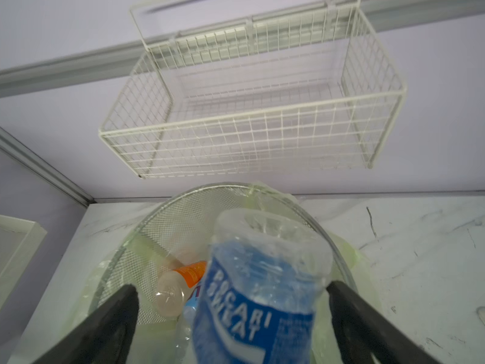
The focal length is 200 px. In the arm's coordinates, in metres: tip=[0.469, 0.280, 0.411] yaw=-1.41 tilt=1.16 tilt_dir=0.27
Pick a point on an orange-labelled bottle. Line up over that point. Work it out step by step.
Orange-labelled bottle: pixel (192, 272)
Going straight down, the gripper lands at: (278, 337)
Gap right in the picture: about -0.106 m
Gap up in the picture: about 0.068 m
Picture right, in the arm's axes = (cos(yaw), sin(yaw)) = (cos(-1.41), sin(-1.41)) = (0.160, -0.987)
Picture up, in the arm's axes = (-sin(yaw), cos(yaw)) = (0.987, 0.160)
Move = gap right * picture right + gap up * picture up = -0.106 * (0.160, -0.987) + 0.068 * (0.987, 0.160) = (0.050, 0.116) m
New position = tip + move = (0.469, 0.280) + (0.050, 0.116) = (0.519, 0.396) m
Length of the move = sqrt(0.050^2 + 0.116^2) = 0.126 m
Lined up before the move (within 0.02 m)? 0.126 >= 0.02, so no
